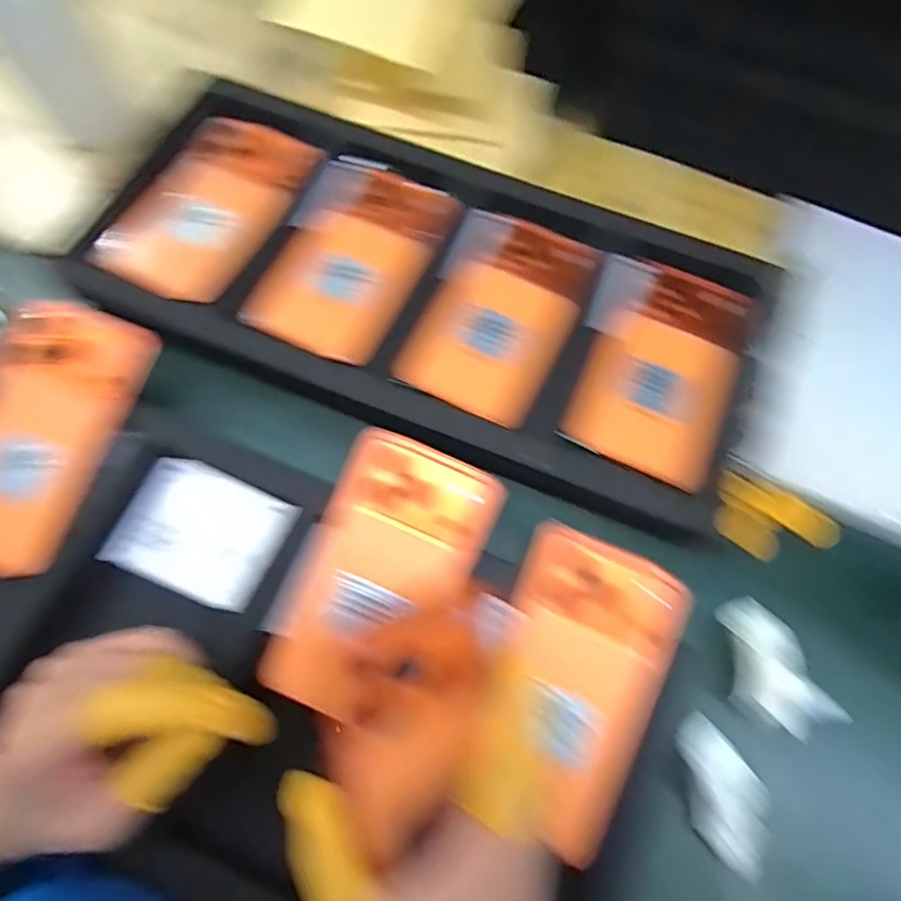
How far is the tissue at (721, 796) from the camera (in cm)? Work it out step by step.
Endpoints: (694, 710), (756, 882)
Actual span ≈ 10.5 cm
Span in the image = √((756 - 694)² + (882 - 710)²) = 183 px
Focal length ≈ 550 px
Depth = focal length × actual span / span in the image = 550 × 10.5 / 183 = 31.6 cm
